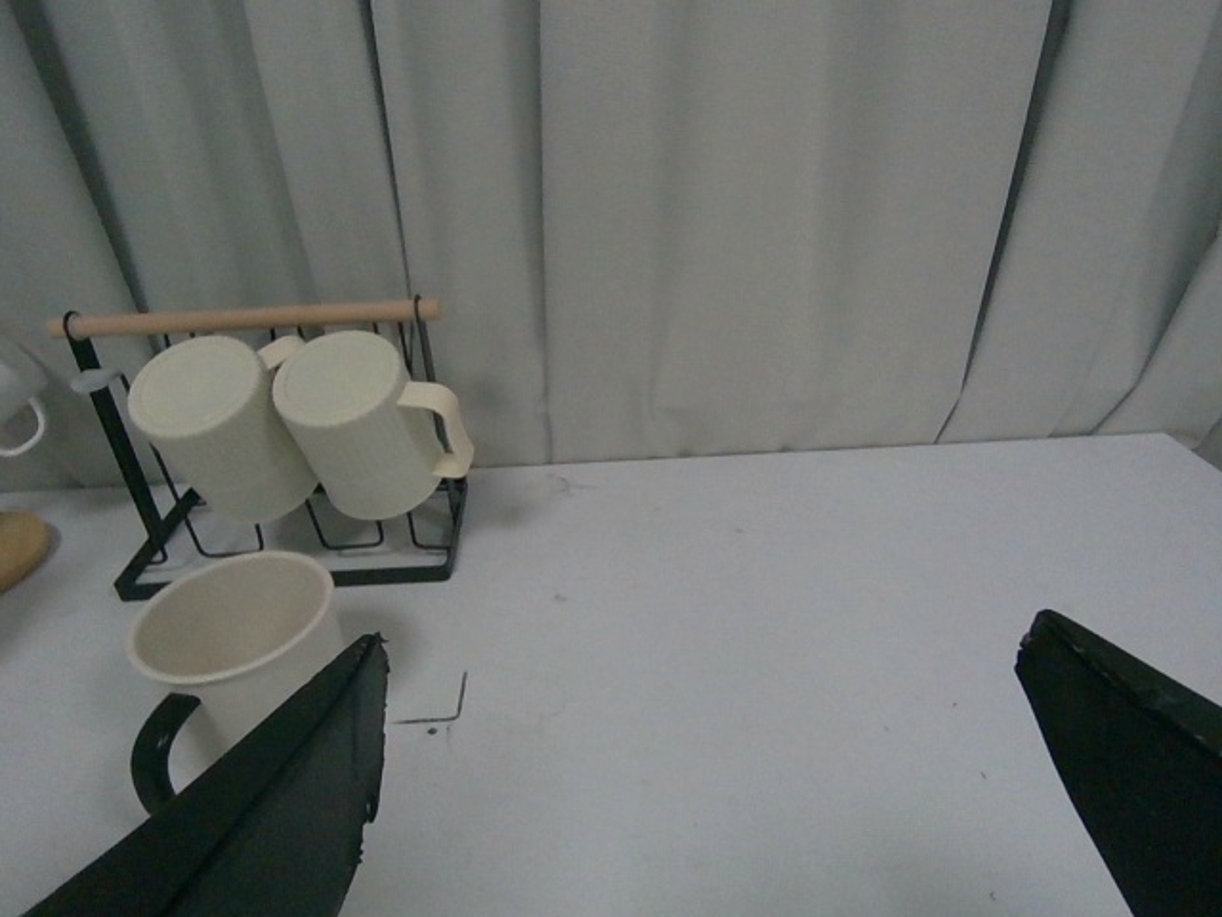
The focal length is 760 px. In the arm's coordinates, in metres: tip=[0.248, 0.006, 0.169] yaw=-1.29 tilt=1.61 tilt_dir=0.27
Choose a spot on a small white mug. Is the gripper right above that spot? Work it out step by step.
Small white mug: pixel (239, 631)
Spot straight below the gripper: below the image
Error right in the image ≈ -0.219 m
Error up in the image ≈ 0.250 m
Image right, in the arm's axes = (cos(yaw), sin(yaw)) = (cos(-1.29), sin(-1.29)) = (0.277, -0.961)
Image up, in the arm's axes = (-sin(yaw), cos(yaw)) = (0.961, 0.277)
Move = error right * image right + error up * image up = -0.219 * (0.277, -0.961) + 0.250 * (0.961, 0.277) = (0.180, 0.280) m
Target = tip + move = (0.248, 0.006) + (0.180, 0.280) = (0.428, 0.286) m
Distance to move = sqrt(0.180^2 + 0.280^2) = 0.333 m
Lined up (within 0.02 m)? 0.333 >= 0.02, so no
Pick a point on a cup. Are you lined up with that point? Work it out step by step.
Cup: pixel (350, 402)
Spot straight below the gripper: below the image
Error right in the image ≈ -0.156 m
Error up in the image ≈ 0.312 m
Image right, in the arm's axes = (cos(yaw), sin(yaw)) = (cos(-1.29), sin(-1.29)) = (0.277, -0.961)
Image up, in the arm's axes = (-sin(yaw), cos(yaw)) = (0.961, 0.277)
Move = error right * image right + error up * image up = -0.156 * (0.277, -0.961) + 0.312 * (0.961, 0.277) = (0.257, 0.236) m
Target = tip + move = (0.248, 0.006) + (0.257, 0.236) = (0.505, 0.242) m
Distance to move = sqrt(0.257^2 + 0.236^2) = 0.349 m
Lined up (within 0.02 m)? 0.349 >= 0.02, so no
